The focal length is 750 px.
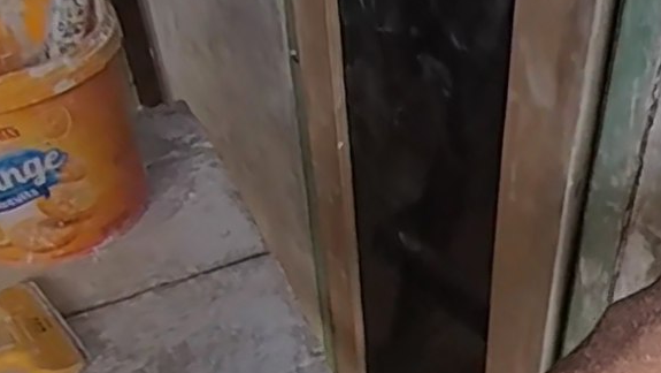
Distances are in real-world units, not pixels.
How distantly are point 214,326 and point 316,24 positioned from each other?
35.8cm

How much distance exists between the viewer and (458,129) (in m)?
0.642

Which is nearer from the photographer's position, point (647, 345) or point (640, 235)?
point (647, 345)

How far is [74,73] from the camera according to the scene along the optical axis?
1.623 ft

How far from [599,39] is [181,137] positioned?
39.1 centimetres

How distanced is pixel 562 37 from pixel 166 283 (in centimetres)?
32.2

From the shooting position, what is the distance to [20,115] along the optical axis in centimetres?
48.7

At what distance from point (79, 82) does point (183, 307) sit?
0.543 ft

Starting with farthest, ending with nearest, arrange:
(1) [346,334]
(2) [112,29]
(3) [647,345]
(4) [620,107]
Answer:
(1) [346,334], (2) [112,29], (4) [620,107], (3) [647,345]

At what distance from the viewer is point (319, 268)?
3.328 ft

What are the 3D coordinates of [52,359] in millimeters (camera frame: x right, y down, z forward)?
(-175, 110, 487)

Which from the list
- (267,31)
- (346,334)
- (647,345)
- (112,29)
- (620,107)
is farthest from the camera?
(346,334)

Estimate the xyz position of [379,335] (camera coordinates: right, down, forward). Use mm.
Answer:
(77, 230, 1159)

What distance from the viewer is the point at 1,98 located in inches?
18.49

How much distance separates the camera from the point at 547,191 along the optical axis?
0.542 meters

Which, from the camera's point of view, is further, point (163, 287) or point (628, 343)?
point (163, 287)

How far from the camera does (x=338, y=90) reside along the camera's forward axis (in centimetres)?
77.8

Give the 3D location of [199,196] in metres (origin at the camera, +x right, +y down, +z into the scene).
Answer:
(-0.107, 0.008, 0.627)

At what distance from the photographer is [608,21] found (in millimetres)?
435

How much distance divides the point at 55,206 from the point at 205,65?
58.6 cm

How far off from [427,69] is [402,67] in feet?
0.178

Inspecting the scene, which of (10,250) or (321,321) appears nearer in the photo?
(10,250)

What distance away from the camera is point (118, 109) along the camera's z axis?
1.763ft
